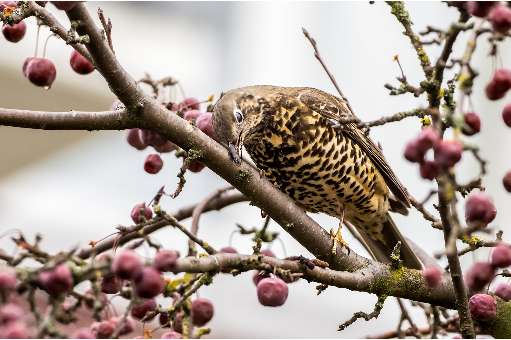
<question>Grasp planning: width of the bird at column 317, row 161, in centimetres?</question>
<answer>8.8</answer>
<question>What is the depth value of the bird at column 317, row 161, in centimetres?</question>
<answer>65.1</answer>
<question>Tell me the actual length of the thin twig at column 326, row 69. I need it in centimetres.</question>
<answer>7.9</answer>
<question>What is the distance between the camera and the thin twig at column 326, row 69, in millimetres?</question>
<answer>594</answer>
